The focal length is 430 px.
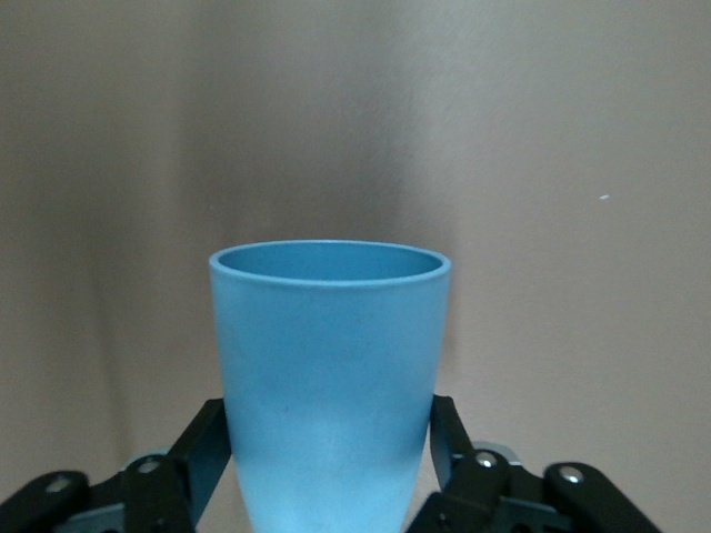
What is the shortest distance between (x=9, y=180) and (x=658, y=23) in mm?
348

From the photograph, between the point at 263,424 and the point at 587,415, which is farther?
the point at 587,415

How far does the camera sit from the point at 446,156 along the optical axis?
0.713 feet

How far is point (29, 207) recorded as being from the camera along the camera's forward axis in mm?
232

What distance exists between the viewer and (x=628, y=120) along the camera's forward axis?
21.3 centimetres

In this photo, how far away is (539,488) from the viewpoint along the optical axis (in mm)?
107

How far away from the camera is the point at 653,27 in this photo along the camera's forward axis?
0.692ft

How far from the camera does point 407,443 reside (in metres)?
0.143

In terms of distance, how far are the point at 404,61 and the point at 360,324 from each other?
0.155 metres

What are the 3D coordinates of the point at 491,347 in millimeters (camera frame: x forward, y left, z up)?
(216, -67, -40)

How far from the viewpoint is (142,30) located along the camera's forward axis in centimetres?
22.7

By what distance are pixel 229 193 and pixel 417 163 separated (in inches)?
3.84

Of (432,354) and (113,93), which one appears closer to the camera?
(432,354)

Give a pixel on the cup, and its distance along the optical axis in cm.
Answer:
(330,390), 12.6 cm

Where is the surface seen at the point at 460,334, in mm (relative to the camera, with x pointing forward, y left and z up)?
(217, -52, -34)

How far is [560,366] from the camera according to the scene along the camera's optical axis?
0.214 m

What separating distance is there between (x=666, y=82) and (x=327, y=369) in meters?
0.220

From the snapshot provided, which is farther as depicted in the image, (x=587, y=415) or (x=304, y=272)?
(x=587, y=415)
